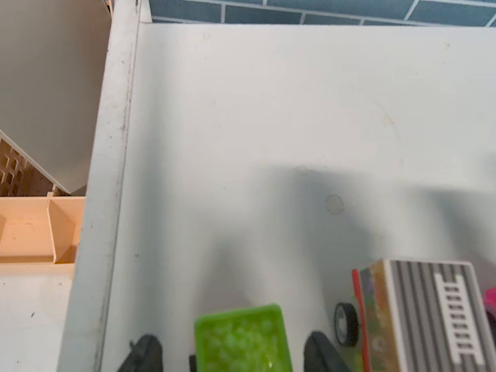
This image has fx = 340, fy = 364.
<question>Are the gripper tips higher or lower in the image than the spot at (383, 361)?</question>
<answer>higher</answer>
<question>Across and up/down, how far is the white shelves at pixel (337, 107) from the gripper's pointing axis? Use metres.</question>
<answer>0.053 metres to the right and 0.025 metres up</answer>
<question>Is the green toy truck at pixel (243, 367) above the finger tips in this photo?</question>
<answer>no</answer>
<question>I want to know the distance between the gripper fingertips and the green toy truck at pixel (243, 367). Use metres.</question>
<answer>0.007 metres</answer>
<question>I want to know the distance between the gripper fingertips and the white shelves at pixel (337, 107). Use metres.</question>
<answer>0.114 metres</answer>
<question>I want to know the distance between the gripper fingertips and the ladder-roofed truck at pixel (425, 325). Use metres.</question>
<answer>0.052 metres</answer>
